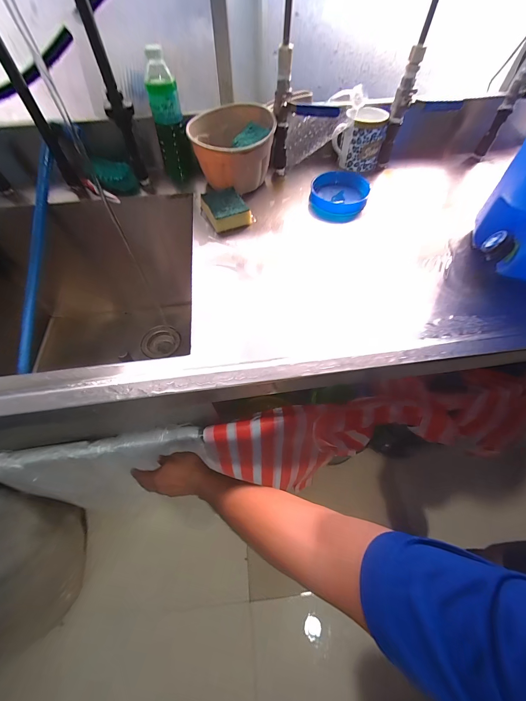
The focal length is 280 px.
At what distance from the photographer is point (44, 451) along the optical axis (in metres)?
0.620

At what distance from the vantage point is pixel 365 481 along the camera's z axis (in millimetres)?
1367

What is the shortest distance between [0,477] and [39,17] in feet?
3.167

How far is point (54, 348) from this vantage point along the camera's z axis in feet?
2.899

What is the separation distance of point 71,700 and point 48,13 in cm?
168.1

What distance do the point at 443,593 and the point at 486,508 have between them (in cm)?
139.5

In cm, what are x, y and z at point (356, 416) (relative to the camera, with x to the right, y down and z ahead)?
(21.1, 15.0, 63.2)

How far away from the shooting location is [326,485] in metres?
1.396

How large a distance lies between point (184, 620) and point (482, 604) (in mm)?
1266

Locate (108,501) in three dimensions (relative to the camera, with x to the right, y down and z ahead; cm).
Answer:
(-44.8, 43.7, 80.8)

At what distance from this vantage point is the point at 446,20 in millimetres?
462

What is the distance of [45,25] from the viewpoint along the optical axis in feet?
1.842

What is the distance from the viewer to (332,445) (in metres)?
0.607

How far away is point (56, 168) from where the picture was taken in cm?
60.2

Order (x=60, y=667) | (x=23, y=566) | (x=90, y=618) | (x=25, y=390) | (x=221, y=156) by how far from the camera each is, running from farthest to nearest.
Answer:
(x=90, y=618) > (x=60, y=667) > (x=23, y=566) > (x=221, y=156) > (x=25, y=390)

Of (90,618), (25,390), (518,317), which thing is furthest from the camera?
(90,618)

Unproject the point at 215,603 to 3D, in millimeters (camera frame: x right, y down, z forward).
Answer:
(-183, 976, 1074)

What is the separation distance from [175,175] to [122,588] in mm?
1379

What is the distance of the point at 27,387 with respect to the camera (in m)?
0.373

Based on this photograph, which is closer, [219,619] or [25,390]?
[25,390]

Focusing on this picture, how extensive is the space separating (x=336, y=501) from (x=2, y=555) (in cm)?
123.7

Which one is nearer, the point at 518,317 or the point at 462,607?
the point at 462,607
